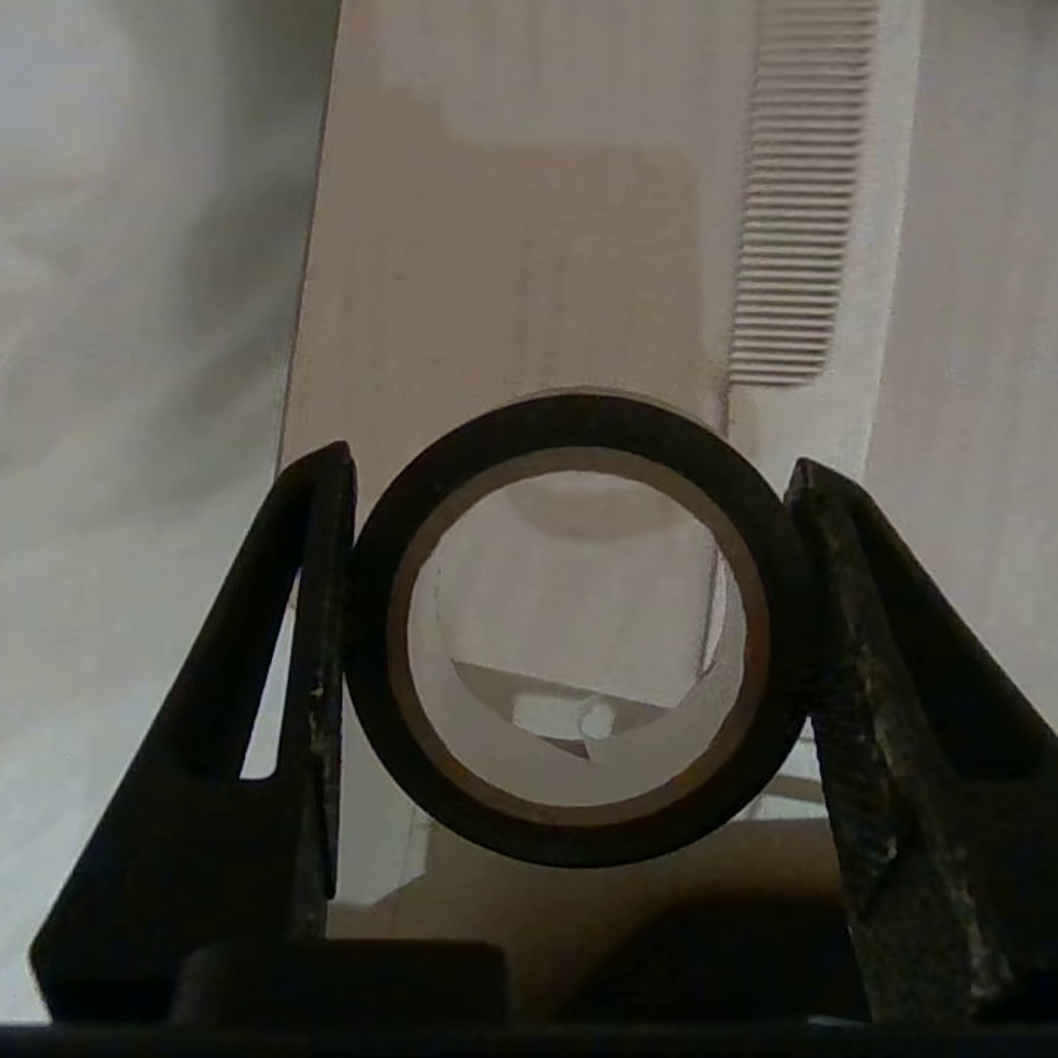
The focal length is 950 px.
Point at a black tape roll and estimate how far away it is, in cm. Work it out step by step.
Position in the image: (569, 431)
Opposite edges: (572, 866), (585, 393)
Apparent span = sqrt((585 - 572)^2 + (866 - 393)^2) = 473 px
Real span: about 5.7 cm
Distance = focal length * real span / apparent span = 950 * 5.7 / 473 = 11.4 cm
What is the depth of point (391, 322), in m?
0.188
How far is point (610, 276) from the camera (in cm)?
18.0
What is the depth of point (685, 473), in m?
0.110
